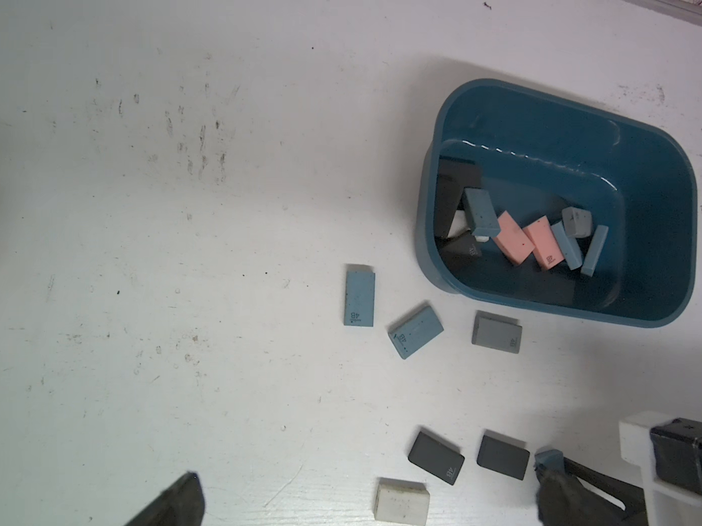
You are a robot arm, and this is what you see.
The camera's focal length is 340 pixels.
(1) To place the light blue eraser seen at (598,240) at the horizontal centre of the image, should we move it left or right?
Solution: Left
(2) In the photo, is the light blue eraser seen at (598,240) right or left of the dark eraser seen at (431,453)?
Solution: Right
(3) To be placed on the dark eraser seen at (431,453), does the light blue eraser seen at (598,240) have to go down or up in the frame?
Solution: Down
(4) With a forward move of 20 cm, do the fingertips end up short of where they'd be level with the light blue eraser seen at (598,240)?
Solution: Yep
